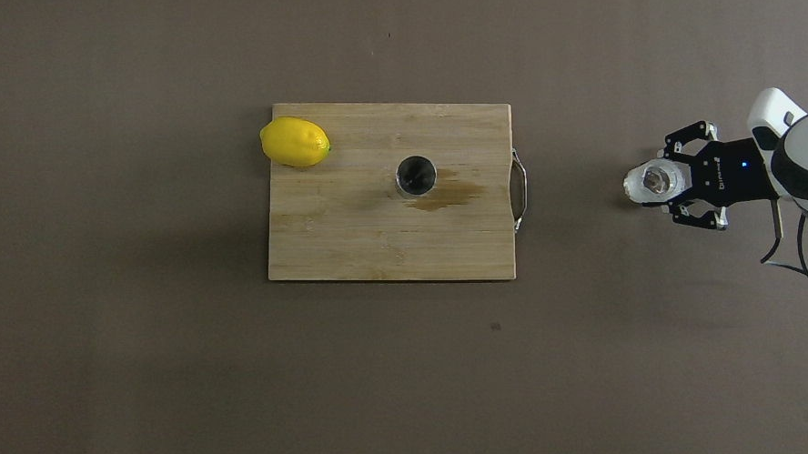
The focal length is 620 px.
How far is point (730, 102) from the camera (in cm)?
89.2
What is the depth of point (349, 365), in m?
0.845
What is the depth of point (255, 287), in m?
0.852
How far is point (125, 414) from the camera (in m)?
0.821
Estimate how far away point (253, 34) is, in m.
0.902
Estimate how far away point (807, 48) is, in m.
0.905
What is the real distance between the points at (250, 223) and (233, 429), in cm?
27.1
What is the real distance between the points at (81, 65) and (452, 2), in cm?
54.2
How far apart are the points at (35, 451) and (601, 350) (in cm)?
76.1
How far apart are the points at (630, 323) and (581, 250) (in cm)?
11.7
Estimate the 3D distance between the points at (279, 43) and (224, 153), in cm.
17.7
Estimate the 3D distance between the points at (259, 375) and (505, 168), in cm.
43.4
